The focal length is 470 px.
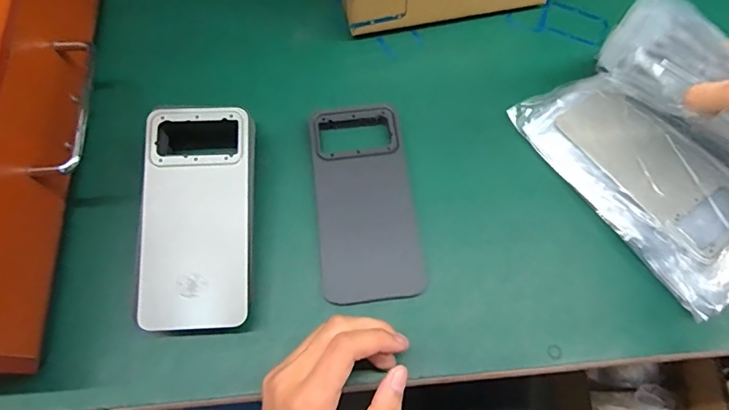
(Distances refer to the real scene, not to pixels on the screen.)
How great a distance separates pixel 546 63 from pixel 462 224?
0.17 m

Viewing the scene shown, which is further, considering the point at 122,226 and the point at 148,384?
the point at 122,226

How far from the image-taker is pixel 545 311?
1.159ft

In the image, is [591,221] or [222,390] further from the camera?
[591,221]

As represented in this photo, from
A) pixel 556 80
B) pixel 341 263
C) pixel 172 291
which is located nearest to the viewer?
pixel 172 291

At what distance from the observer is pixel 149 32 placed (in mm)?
429

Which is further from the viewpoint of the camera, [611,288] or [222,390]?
[611,288]

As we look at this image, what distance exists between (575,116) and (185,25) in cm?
35.7

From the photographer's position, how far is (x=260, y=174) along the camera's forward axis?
0.37 m

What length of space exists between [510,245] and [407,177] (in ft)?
0.32

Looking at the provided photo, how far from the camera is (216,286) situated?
321 millimetres

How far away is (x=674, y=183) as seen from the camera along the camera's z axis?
0.37 metres

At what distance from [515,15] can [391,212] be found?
242mm

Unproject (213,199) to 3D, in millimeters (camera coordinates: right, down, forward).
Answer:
(-108, -4, 335)

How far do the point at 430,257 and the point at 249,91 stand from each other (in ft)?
0.68

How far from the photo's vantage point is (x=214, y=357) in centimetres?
33.2

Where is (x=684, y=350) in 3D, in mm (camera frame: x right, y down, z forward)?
(230, 105, 337)

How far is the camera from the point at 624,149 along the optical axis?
0.38 m

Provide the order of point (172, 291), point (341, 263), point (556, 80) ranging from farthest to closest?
1. point (556, 80)
2. point (341, 263)
3. point (172, 291)

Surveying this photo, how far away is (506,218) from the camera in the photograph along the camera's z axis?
14.87 inches

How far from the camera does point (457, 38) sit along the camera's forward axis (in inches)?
17.21

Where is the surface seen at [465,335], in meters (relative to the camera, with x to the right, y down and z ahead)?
(0.073, 0.094, 0.339)

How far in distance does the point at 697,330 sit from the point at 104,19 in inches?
21.83
